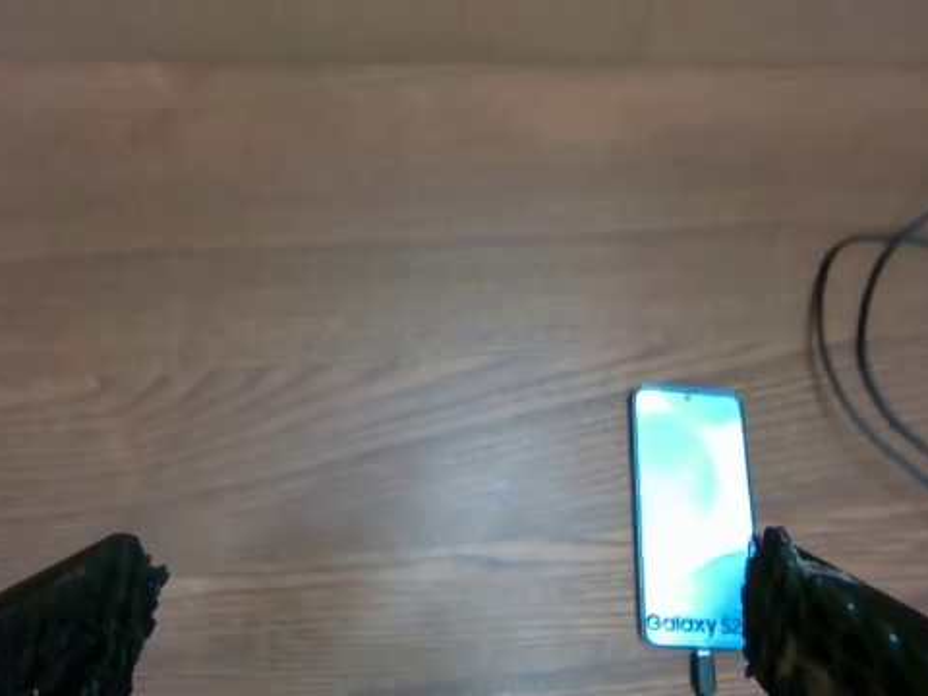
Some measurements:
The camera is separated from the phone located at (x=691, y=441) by 40.7 centimetres.
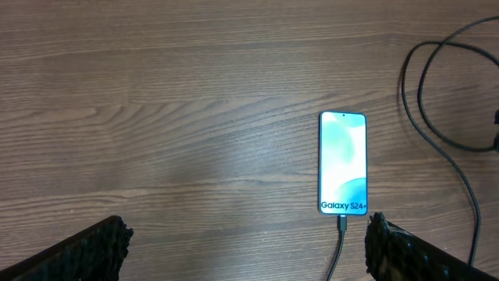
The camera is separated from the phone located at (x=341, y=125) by 39.7 centimetres.
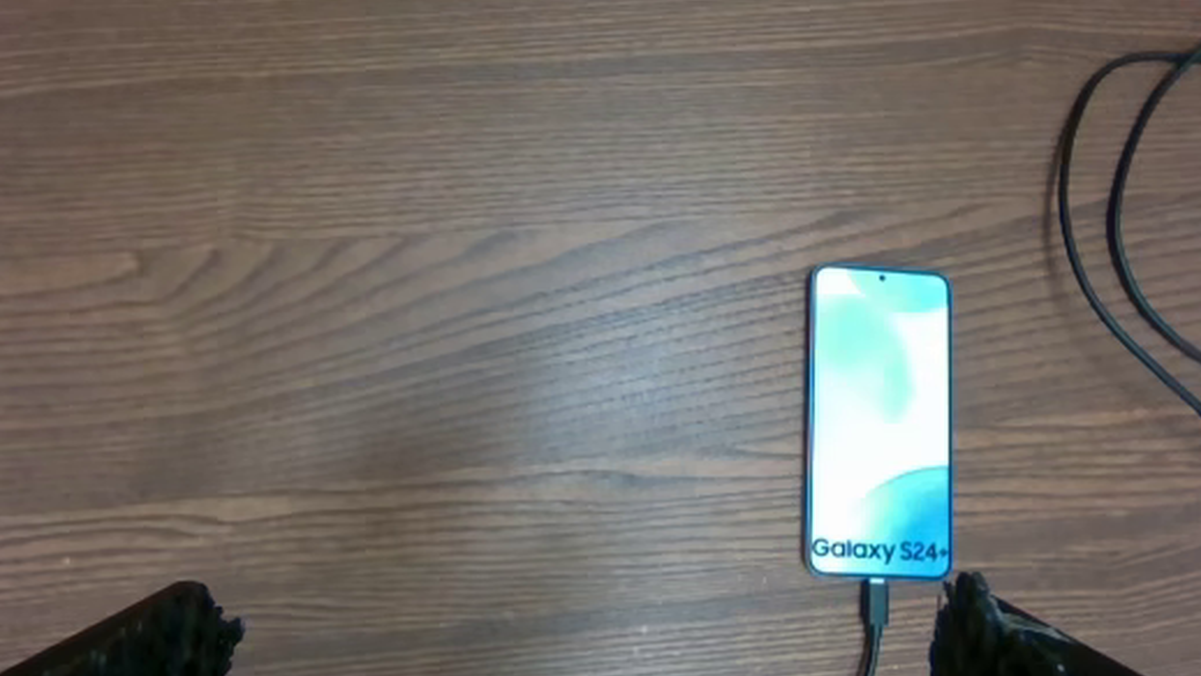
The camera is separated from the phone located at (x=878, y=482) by 37.9 centimetres.
